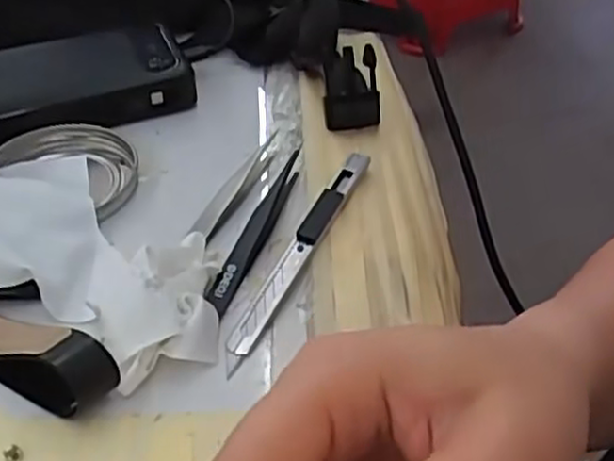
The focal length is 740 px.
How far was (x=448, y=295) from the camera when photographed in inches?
13.17

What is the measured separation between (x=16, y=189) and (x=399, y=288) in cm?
18.3

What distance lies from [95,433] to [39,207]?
4.66 inches

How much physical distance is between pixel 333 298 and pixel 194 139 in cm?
15.6

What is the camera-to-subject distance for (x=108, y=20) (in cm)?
50.3

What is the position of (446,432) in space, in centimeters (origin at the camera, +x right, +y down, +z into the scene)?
(3.4, 4.9, 18.4)

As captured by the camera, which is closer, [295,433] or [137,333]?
[295,433]

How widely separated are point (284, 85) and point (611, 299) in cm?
23.8

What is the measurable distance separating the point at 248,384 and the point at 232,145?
172 millimetres

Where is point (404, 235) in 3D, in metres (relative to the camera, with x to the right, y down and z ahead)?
(0.045, 0.002, 0.345)

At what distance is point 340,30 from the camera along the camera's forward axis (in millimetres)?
483

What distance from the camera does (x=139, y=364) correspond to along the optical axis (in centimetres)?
27.7

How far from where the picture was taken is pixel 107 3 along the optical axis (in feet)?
1.671

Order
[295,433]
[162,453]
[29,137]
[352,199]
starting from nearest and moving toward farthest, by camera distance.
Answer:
[295,433]
[162,453]
[352,199]
[29,137]

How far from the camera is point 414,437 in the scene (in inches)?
7.30

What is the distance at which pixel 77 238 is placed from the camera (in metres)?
0.339

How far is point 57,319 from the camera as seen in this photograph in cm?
30.9

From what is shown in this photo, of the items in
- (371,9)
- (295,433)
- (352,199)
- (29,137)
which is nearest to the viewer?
(295,433)

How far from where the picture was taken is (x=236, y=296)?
12.60 inches

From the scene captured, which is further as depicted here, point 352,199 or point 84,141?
point 84,141

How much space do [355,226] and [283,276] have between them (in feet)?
0.144

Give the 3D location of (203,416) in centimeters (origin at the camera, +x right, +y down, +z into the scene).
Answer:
(-3.8, 6.9, 27.7)

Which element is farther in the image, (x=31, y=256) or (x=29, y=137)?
(x=29, y=137)
